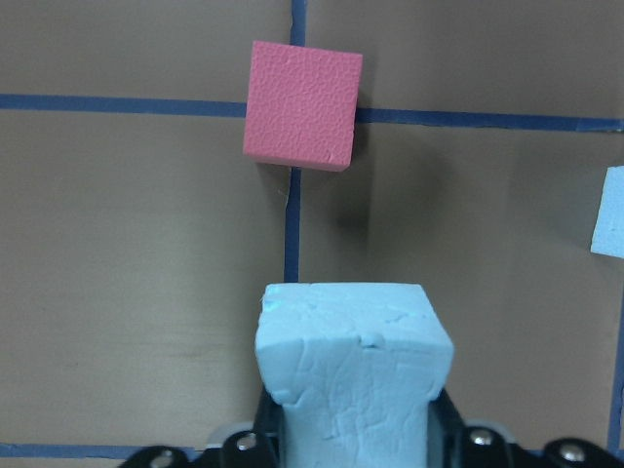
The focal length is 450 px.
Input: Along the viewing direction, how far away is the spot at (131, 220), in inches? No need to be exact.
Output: 12 inches
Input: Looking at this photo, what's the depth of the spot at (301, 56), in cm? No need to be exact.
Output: 24 centimetres
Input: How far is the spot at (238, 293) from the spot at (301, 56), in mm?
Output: 159 millimetres
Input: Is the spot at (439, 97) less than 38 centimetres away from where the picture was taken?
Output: yep
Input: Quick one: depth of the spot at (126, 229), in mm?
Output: 305 millimetres
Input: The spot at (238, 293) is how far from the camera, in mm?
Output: 311 millimetres
